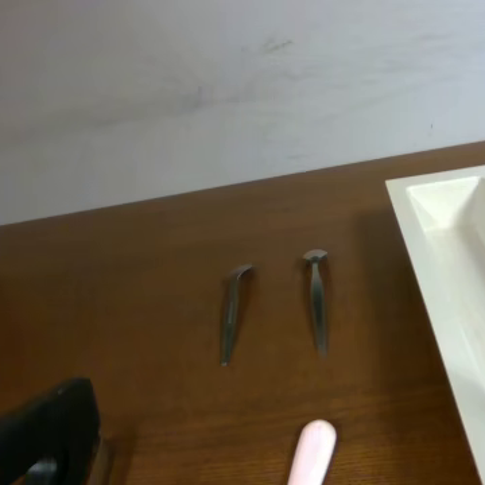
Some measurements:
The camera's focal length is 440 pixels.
the grey utensil at 229,325 separation from fingertips: 284 mm
